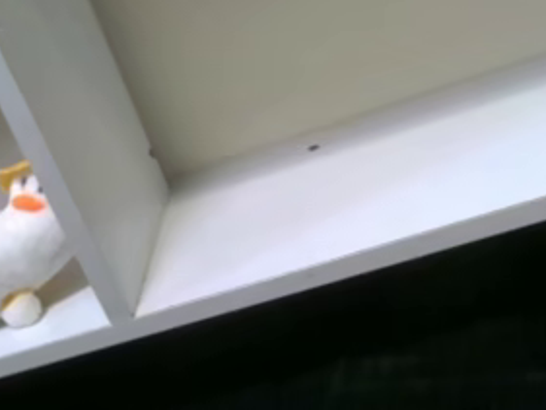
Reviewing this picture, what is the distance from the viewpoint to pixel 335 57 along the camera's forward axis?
468 mm

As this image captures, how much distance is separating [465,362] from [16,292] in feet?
0.807

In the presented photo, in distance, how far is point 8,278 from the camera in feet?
1.090

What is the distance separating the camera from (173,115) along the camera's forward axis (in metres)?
0.475

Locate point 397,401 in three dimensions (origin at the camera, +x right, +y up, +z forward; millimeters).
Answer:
(65, -103, 330)

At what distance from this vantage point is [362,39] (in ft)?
1.526

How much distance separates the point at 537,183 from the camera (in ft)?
1.004

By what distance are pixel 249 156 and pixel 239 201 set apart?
82 millimetres

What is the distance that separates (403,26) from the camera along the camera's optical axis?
1.522ft

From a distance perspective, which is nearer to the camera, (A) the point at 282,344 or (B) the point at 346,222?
(B) the point at 346,222

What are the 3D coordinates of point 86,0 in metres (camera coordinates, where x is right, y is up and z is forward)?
(-0.121, 0.131, 0.416)

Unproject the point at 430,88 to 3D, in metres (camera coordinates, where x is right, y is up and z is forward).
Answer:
(0.114, 0.084, 0.483)

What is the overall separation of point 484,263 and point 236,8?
23.7 cm

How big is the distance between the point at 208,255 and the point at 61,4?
6.44 inches

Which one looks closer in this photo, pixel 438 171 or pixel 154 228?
pixel 438 171

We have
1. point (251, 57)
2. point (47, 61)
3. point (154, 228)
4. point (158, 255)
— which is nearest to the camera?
point (47, 61)

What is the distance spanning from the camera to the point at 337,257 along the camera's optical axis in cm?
30.3

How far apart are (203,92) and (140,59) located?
50 mm

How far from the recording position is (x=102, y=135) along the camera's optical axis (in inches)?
14.17

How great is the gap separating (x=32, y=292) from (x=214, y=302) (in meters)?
0.111

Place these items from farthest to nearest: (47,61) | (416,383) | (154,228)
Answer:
(154,228), (416,383), (47,61)

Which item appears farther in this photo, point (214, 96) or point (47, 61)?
point (214, 96)

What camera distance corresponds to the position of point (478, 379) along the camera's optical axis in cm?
32.5
